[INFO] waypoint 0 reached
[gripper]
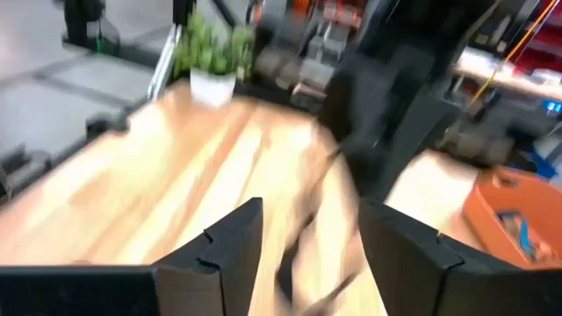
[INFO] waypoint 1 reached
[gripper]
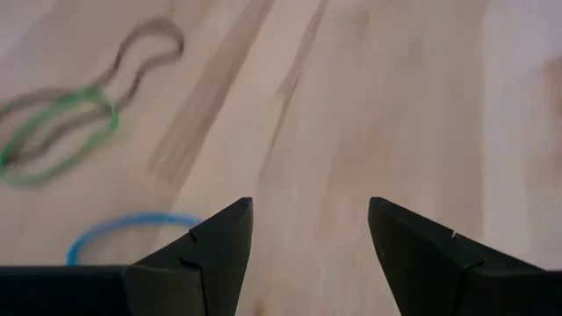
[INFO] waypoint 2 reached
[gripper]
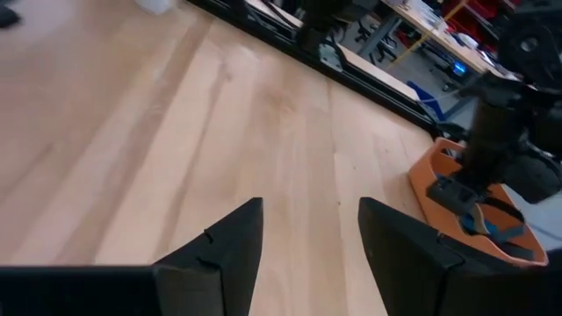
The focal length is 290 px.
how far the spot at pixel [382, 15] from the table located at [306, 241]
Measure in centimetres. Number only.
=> 235.0
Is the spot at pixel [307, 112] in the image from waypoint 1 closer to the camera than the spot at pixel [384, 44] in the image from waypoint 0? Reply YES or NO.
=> NO
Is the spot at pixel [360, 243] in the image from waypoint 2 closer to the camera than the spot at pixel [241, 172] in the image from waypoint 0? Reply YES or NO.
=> YES
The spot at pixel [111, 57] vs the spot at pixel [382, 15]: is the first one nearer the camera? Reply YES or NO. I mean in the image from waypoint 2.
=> YES
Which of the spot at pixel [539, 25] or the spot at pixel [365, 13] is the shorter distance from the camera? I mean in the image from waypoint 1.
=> spot at pixel [365, 13]
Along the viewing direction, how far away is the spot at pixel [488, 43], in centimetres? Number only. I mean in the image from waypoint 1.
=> 32.6
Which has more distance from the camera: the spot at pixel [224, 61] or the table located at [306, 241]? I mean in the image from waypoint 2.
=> spot at pixel [224, 61]
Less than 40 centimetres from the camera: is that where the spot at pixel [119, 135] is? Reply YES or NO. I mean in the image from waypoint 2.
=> YES
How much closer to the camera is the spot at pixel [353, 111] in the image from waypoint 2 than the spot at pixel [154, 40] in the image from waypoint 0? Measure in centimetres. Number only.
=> 228.9
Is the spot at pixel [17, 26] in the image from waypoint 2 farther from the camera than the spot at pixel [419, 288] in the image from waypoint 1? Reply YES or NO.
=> YES
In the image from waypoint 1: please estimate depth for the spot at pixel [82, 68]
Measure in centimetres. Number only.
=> 19.3
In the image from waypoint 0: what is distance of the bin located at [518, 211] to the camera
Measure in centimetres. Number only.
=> 47.0
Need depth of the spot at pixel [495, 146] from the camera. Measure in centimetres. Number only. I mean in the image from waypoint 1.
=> 26.8
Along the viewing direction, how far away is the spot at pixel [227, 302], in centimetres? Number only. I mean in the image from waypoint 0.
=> 6.4
